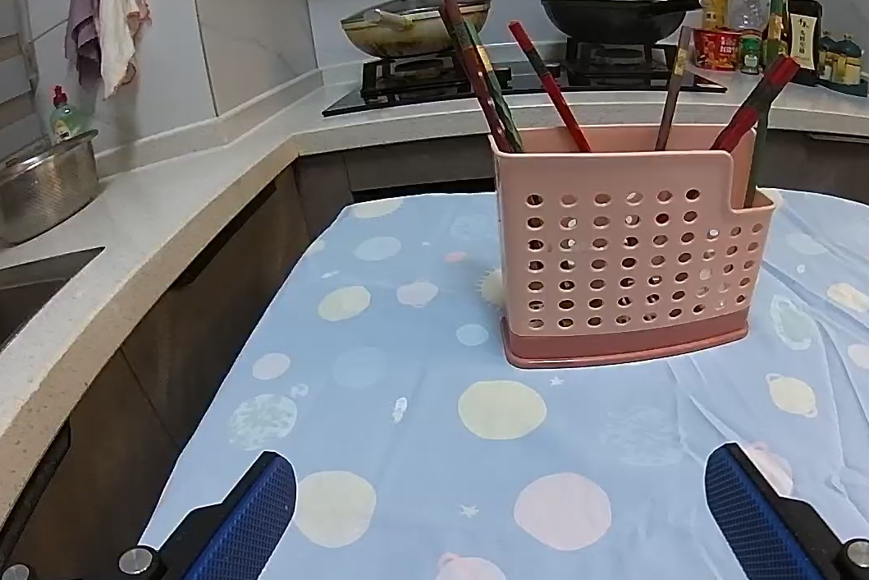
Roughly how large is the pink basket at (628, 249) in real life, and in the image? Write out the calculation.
Actual size ~ 15.8 cm
Opposite edges: (632, 126), (643, 359)
Size in pixels = sqrt((643 - 632)**2 + (359 - 126)**2) = 233 px
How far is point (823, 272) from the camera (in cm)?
41.1
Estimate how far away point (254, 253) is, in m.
0.652
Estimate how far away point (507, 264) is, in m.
0.307
